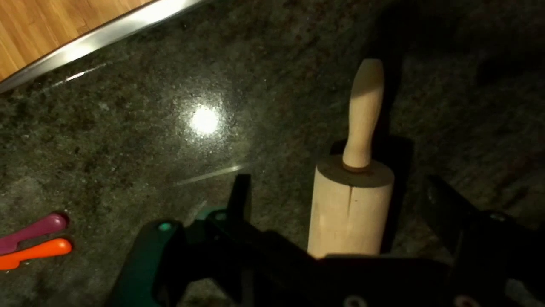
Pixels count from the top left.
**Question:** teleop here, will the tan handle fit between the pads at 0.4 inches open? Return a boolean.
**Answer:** False

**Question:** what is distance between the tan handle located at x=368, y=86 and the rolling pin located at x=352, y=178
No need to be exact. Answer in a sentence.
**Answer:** A string stretched from the tan handle located at x=368, y=86 to the rolling pin located at x=352, y=178 would measure 3 inches.

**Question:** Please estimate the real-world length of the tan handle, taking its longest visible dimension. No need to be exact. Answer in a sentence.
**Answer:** The maximum extent of the tan handle is roughly 4 inches.

